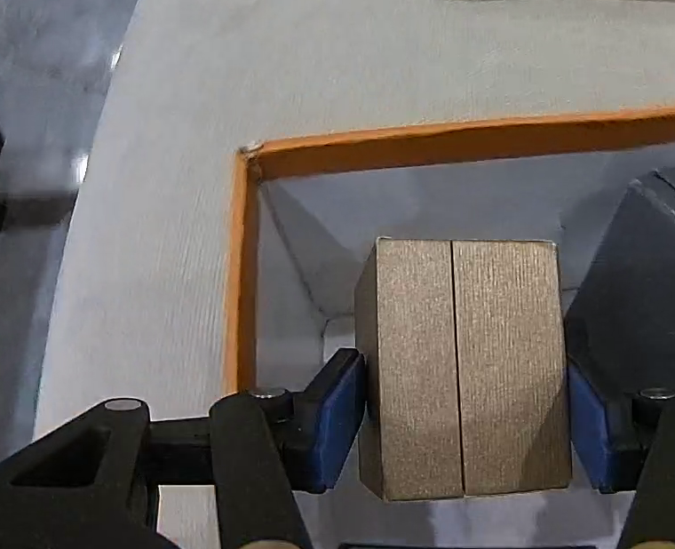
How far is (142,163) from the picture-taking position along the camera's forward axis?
1.150 feet

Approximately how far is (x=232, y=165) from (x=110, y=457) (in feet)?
0.868

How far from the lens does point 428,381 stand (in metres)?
0.132

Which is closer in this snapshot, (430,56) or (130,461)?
(130,461)

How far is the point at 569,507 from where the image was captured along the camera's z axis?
21.9cm

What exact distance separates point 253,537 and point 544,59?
0.325 metres

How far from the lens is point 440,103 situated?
328mm

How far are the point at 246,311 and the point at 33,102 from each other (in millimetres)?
964

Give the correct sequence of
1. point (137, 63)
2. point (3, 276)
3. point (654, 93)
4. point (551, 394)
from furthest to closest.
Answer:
point (3, 276)
point (137, 63)
point (654, 93)
point (551, 394)

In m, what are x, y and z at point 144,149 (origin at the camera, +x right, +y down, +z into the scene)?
(-0.110, -0.067, 0.357)

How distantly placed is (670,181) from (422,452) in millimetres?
103

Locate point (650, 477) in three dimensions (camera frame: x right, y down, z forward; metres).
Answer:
(0.037, 0.026, 0.073)

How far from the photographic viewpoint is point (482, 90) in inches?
12.94

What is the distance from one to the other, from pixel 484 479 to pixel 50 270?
0.777 metres

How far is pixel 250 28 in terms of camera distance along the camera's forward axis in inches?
15.15

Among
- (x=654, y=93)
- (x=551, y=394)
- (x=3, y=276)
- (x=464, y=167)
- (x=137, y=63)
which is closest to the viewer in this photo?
(x=551, y=394)

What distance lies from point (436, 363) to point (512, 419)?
0.019 m

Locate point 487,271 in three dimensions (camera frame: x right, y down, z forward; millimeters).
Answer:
(31, -1, 136)

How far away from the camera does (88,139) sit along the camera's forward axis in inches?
35.08

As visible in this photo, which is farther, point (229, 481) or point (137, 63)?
point (137, 63)

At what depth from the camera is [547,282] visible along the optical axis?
0.135 m

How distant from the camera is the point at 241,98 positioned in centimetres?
35.6
